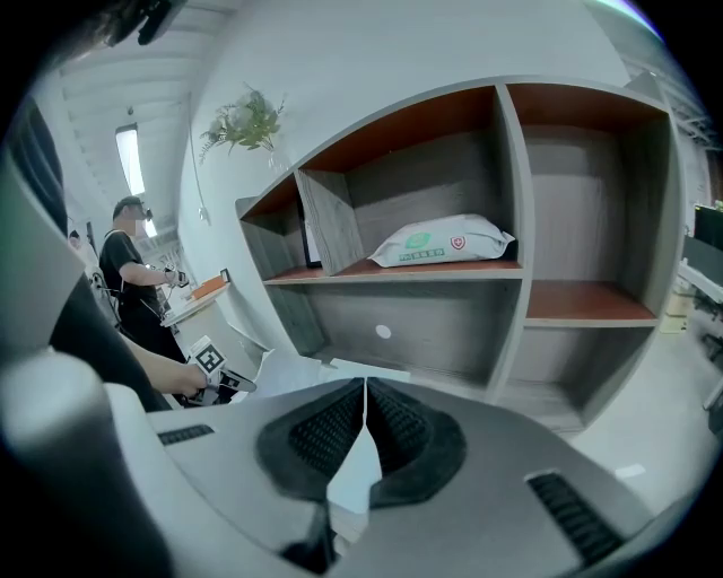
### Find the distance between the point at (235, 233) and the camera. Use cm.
About 79.3 cm from the camera.

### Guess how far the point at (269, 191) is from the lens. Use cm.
30.8 cm from the camera.

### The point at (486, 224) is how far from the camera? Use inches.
7.4 in.

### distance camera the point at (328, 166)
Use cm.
It's roughly 28.0 cm from the lens.

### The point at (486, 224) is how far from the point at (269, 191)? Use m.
About 0.402 m.

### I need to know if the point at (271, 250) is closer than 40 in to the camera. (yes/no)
Yes

